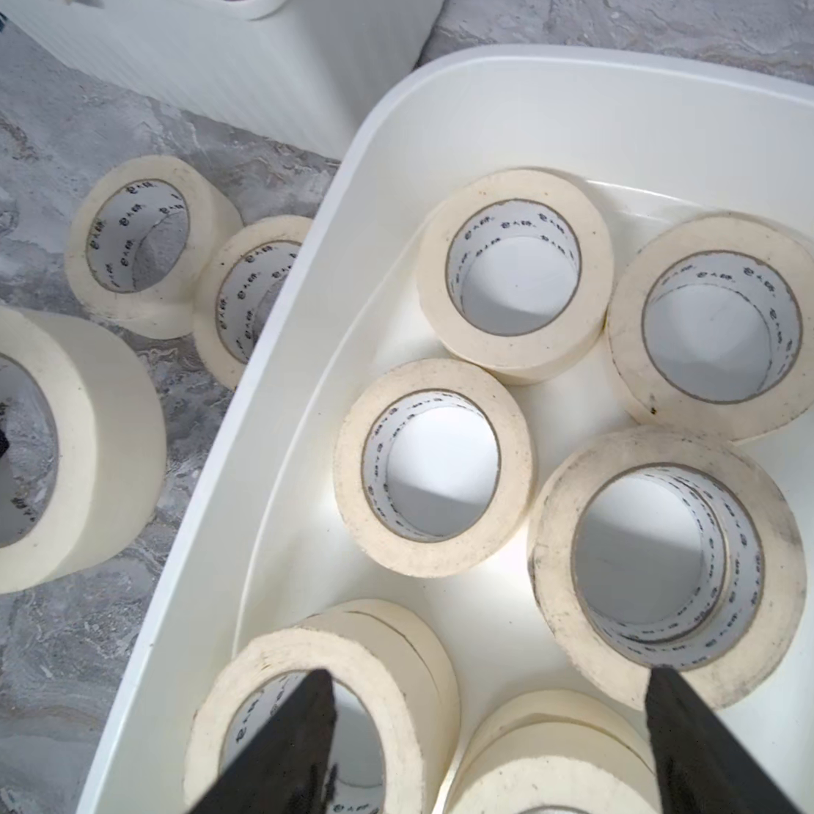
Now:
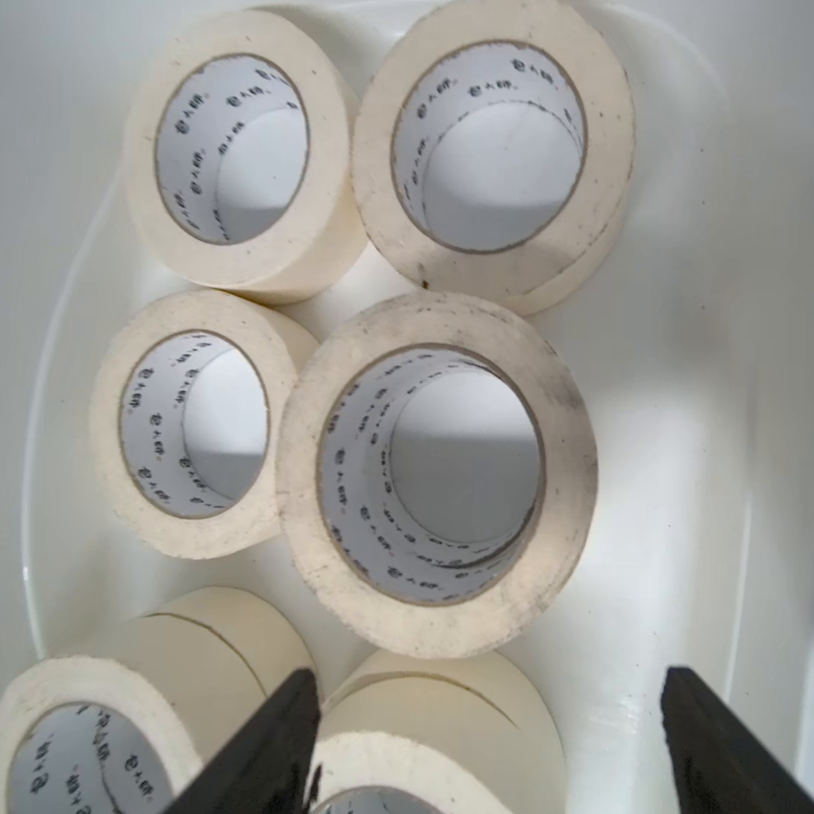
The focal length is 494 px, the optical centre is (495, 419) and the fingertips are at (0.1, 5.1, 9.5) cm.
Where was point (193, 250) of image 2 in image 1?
[463, 329]
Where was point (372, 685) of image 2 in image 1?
[544, 723]
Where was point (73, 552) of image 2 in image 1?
[282, 540]
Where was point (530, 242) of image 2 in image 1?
[744, 403]
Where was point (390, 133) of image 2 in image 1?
[646, 293]
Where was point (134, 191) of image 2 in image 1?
[421, 272]
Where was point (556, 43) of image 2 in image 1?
[787, 269]
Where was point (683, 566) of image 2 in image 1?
[809, 691]
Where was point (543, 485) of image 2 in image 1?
[758, 596]
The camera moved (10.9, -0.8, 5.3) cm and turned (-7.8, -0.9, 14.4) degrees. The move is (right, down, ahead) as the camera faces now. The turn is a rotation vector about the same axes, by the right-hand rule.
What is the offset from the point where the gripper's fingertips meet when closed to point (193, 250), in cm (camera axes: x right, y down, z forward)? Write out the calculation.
In image 1: (463, 329)
Lens distortion: small
Corrected for the turn = (463, 329) rotated by (7.8, 0.9, -14.4) degrees = (439, 269)
Disparity in x = 439 - 193 = 246 px
Pixels from centre = 439 - 495 = -56 px
Depth = (focal length × move right - pixels from centre × move ahead) / disparity = (494 × 10.9 - (-56) × 5.3) / 246 = (5384.6 - (-296.8)) / 246 = 5681.4 / 246 = 23.1 cm
Right of the camera ≈ -14.1 cm
Down from the camera ≈ -7.4 cm
Offset = (right, down, depth) - fingertips = (-14.1, -7.4, 23.1) - (0.1, 5.1, 9.5) = (-14.2, -12.5, 13.6) cm
If I closed now, would that point be between the fingertips? no
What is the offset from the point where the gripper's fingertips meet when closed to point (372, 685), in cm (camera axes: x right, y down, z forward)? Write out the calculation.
In image 1: (544, 723)
Lens distortion: small
Corrected for the turn = (544, 723) rotated by (7.8, 0.9, -14.4) degrees = (610, 618)
Disparity in x = 610 - 372 = 238 px
Pixels from centre = 610 - 495 = 115 px
Depth = (focal length × move right - pixels from centre × move ahead) / disparity = (494 × 10.9 - 115 × 5.3) / 238 = (5384.6 - 609.5) / 238 = 4775.1 / 238 = 20.1 cm
Right of the camera ≈ -5.0 cm
Down from the camera ≈ 10.2 cm
Offset = (right, down, depth) - fingertips = (-5.0, 10.2, 20.1) - (0.1, 5.1, 9.5) = (-5.1, 5.1, 10.6) cm
If I closed now, would that point be between the fingertips? no
